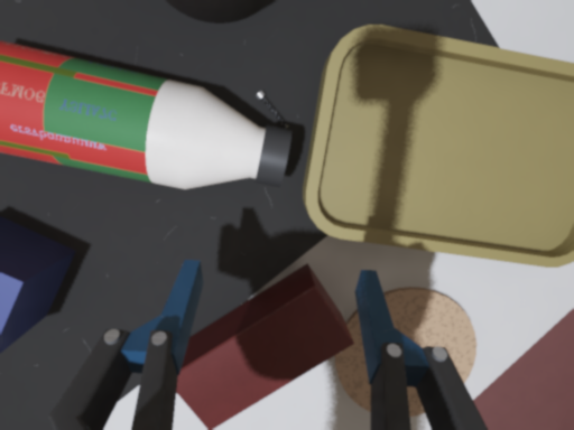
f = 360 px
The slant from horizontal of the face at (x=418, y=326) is 0°.
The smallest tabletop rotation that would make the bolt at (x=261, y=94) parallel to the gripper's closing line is 46°.
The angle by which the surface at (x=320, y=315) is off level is 0°.
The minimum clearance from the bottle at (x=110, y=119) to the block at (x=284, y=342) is 5.5 centimetres.
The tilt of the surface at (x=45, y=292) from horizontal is 90°.
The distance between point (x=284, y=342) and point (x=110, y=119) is 13.9 centimetres.
